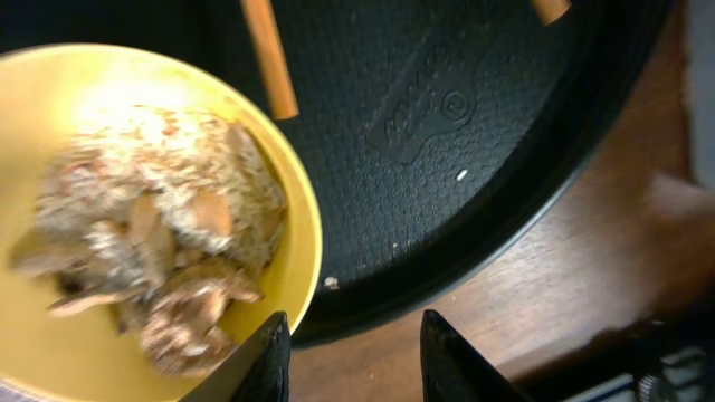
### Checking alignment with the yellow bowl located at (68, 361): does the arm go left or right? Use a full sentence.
To line up with the yellow bowl located at (68, 361), the gripper must shift left.

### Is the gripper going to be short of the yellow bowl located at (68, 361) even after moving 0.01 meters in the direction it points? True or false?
True.

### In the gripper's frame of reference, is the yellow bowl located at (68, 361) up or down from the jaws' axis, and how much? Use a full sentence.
The up/down move of the end effector in its own frame that lines it up with the yellow bowl located at (68, 361) is 0.037 meters down.

